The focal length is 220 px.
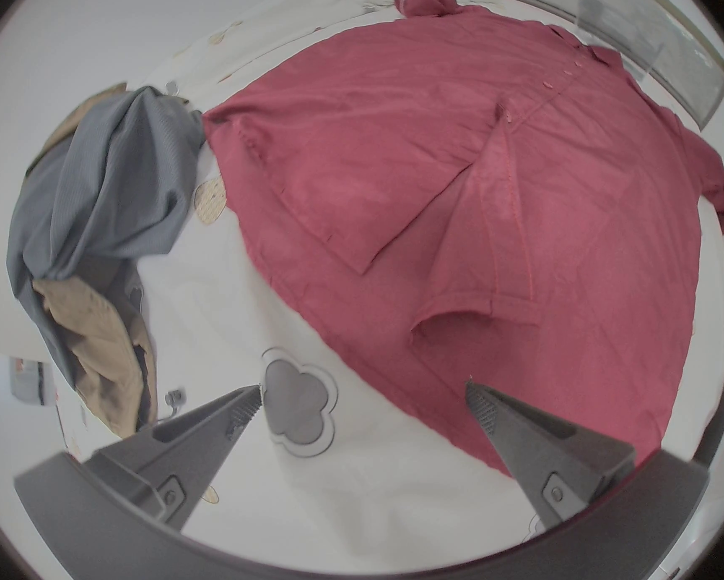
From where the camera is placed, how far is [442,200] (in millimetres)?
113

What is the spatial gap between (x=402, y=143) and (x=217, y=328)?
0.172 metres

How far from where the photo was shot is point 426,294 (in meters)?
0.101

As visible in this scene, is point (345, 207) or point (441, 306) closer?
point (441, 306)

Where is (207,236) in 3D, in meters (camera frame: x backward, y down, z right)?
(-0.147, -0.041, -0.123)

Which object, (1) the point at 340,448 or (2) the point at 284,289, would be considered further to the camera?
(2) the point at 284,289

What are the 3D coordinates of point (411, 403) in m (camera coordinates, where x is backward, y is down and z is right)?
(-0.091, 0.051, 0.022)

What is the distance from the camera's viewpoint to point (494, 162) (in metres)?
0.114

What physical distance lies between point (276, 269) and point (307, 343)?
4.5 centimetres

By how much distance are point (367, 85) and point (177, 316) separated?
252 mm

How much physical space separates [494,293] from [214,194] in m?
0.220

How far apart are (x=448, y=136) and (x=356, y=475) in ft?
0.672

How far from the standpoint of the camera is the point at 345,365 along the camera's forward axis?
10.1 centimetres

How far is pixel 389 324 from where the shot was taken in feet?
0.331

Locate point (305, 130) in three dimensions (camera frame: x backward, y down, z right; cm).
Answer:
(-13.9, -12.1, -4.3)

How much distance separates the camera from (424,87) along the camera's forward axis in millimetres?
139

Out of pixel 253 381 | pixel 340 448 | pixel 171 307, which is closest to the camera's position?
pixel 340 448

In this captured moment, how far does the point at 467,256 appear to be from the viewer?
102 mm

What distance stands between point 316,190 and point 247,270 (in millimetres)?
66

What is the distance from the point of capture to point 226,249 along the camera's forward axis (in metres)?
0.137

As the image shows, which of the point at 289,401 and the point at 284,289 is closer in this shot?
the point at 289,401

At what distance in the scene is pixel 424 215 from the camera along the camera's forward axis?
11.2 cm

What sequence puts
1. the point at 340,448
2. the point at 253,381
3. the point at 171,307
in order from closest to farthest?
1. the point at 340,448
2. the point at 253,381
3. the point at 171,307
